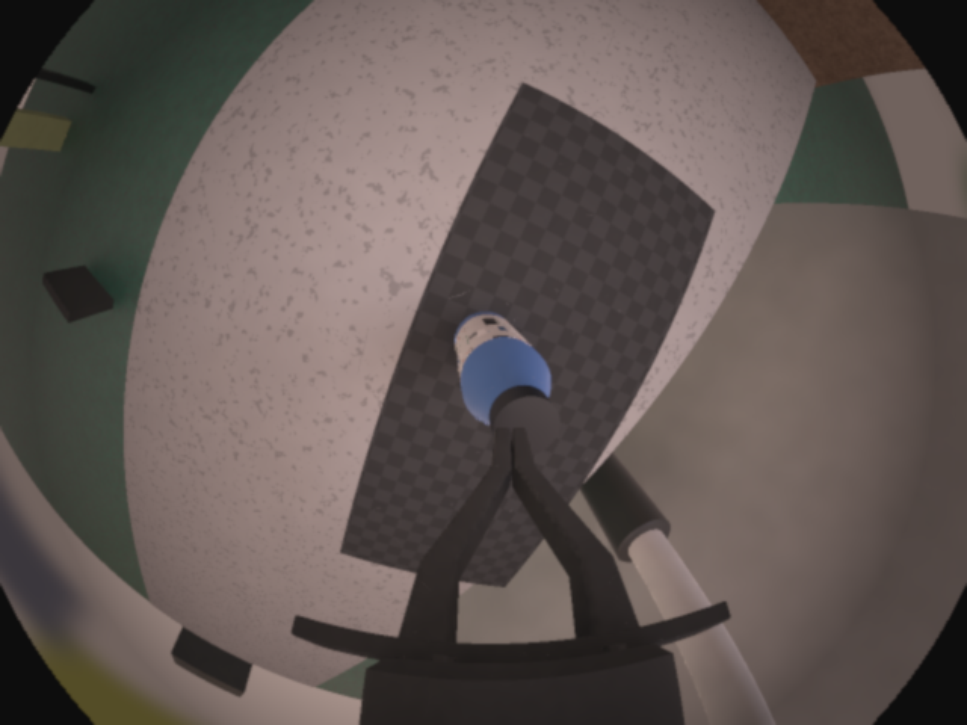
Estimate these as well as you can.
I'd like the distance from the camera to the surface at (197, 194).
The image puts the surface at (197, 194) at a depth of 20.1 centimeters.
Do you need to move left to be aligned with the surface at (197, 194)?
Yes.
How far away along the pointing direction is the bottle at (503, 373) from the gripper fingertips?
The gripper's remaining advance to be level with the bottle at (503, 373) is 4.3 centimeters.
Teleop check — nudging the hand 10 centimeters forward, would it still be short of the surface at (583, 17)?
Yes.
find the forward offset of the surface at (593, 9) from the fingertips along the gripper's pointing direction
The approach depth from the fingertips to the surface at (593, 9) is about 27.1 centimeters.
